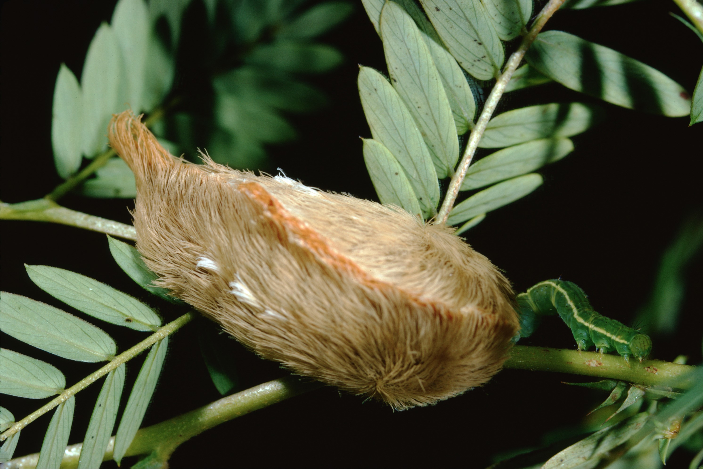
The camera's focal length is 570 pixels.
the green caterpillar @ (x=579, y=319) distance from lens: 4.6 centimetres
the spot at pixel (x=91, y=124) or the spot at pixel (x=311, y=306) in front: the spot at pixel (x=311, y=306)
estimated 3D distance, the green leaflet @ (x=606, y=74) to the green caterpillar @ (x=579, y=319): 1.9 centimetres
